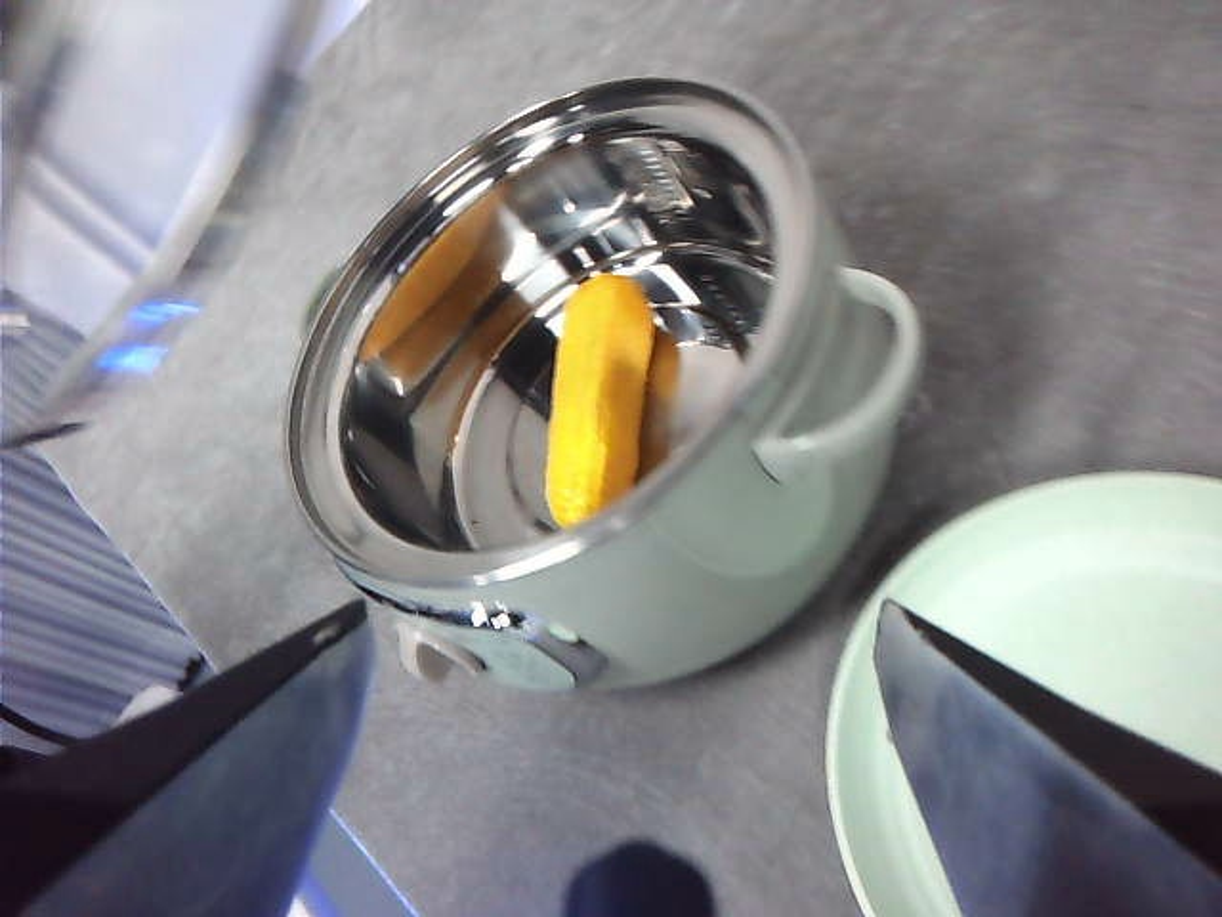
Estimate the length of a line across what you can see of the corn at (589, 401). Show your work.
Actual size ≈ 4.2 cm
Edges: (552, 397), (643, 408)
Size in pixels = √((643 − 552)² + (408 − 397)²) = 92 px
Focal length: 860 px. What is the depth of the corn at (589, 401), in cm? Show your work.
Distance from the camera = focal length × actual size / size in pixels = 860 × 4.2 / 92 = 39.3 cm
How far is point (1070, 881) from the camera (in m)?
0.083
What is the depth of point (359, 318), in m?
0.386
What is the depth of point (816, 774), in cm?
34.0
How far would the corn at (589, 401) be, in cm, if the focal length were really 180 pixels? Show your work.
Distance from the camera = focal length × actual size / size in pixels = 180 × 4.2 / 92 = 8.2 cm
